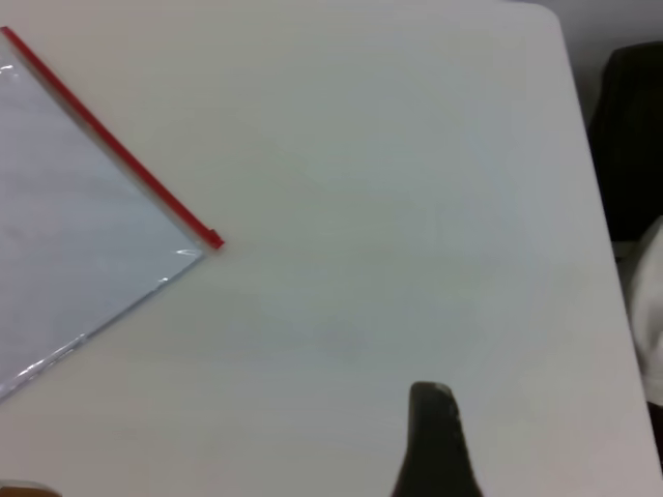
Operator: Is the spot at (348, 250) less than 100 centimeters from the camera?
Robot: yes
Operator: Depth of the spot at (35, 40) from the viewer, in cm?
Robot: around 65.4 centimeters
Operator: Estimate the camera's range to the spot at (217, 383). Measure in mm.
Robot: around 478 millimeters
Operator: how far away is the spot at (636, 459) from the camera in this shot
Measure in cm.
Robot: around 47.2 centimeters
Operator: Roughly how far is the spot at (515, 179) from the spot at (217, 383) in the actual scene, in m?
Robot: around 0.337 meters
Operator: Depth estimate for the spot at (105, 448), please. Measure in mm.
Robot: around 448 millimeters
